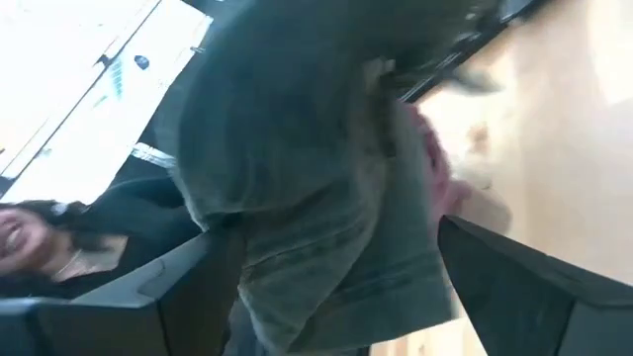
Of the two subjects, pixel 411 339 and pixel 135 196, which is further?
pixel 135 196

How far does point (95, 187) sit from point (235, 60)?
2.69m

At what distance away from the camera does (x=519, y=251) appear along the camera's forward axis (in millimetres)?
76

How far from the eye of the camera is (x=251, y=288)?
4.21 inches

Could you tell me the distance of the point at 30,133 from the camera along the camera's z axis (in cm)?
222.2

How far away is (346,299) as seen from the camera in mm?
122

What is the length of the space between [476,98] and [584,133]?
0.729ft

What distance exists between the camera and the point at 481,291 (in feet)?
0.27

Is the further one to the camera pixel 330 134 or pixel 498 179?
pixel 498 179

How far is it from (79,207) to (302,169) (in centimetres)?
91.5

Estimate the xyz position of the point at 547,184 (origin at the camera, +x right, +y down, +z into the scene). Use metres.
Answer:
(0.270, 0.006, 0.369)

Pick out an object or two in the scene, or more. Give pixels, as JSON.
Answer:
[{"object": "person", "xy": [29, 237]}]

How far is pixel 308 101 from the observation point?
9.0 centimetres

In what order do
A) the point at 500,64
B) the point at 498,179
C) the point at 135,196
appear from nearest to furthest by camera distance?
the point at 498,179 < the point at 500,64 < the point at 135,196

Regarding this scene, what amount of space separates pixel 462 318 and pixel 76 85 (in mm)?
3050

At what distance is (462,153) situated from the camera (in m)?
0.53

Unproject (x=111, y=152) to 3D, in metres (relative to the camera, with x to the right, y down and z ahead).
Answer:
(-1.533, -0.202, 2.391)

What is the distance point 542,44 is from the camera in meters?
0.47
